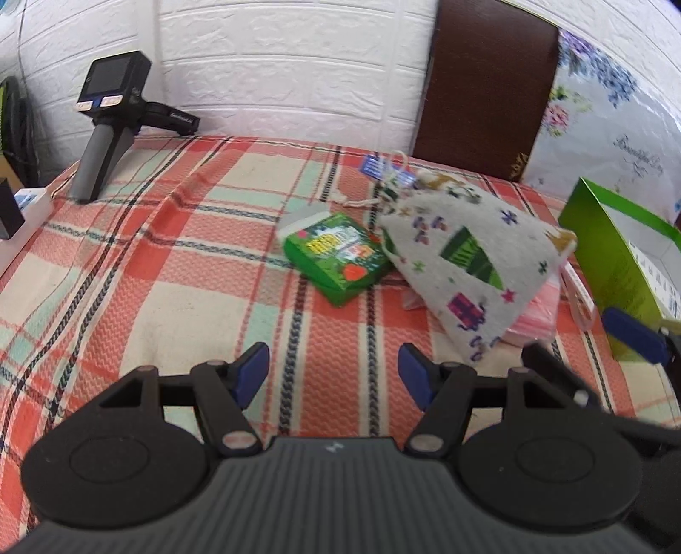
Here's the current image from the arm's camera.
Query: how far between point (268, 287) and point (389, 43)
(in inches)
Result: About 12.7 in, straight-line.
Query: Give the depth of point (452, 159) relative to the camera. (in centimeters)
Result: About 38.9 cm from the camera.
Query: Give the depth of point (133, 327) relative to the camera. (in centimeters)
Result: Depth: 17.6 cm.
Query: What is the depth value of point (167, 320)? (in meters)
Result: The depth is 0.185 m.
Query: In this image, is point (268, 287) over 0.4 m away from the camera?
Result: no
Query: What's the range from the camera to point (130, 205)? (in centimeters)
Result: Looks like 25.9 cm.
